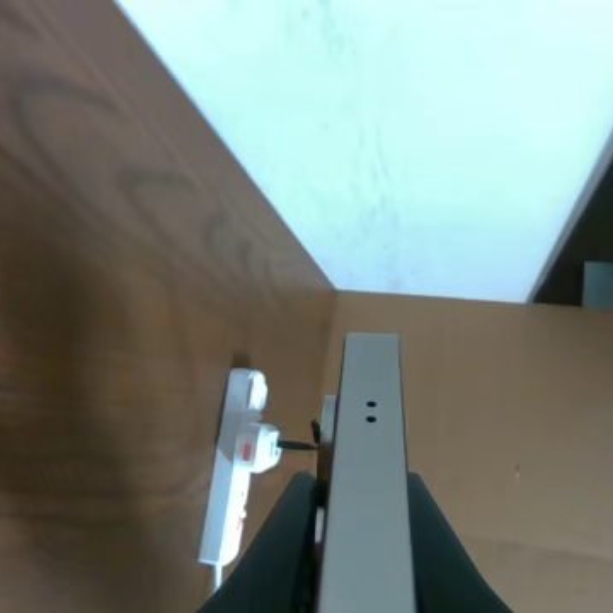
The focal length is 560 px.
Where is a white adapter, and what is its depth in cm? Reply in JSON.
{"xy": [247, 450], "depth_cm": 57.5}
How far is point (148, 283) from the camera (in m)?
0.44
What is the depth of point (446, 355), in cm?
100.3
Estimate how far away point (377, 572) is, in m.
0.07
